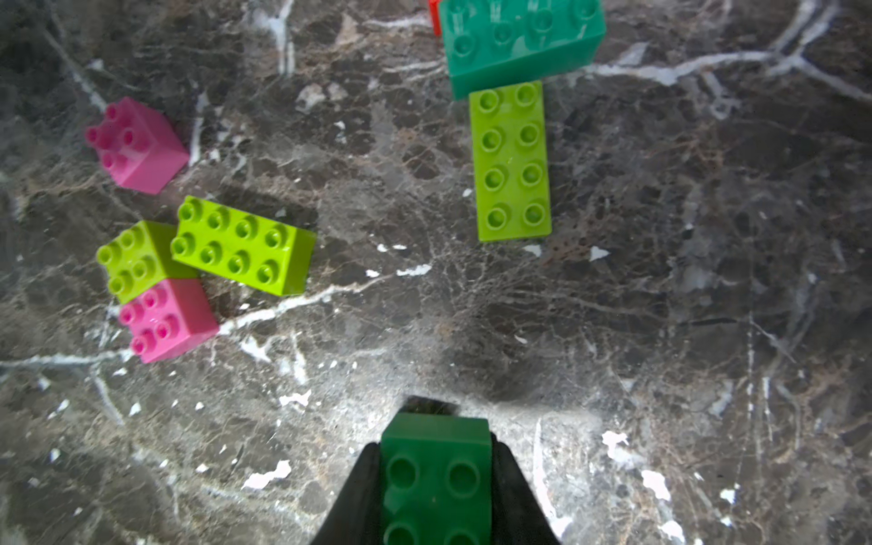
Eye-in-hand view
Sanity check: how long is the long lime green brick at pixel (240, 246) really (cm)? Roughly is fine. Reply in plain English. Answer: Probably 7 centimetres.
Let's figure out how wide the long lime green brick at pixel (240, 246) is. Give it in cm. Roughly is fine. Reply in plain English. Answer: Looks like 3 centimetres.
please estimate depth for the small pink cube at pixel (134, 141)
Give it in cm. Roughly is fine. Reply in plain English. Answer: Somewhere near 15 centimetres.
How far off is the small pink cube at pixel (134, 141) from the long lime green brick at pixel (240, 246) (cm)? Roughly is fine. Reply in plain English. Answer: approx 8 centimetres
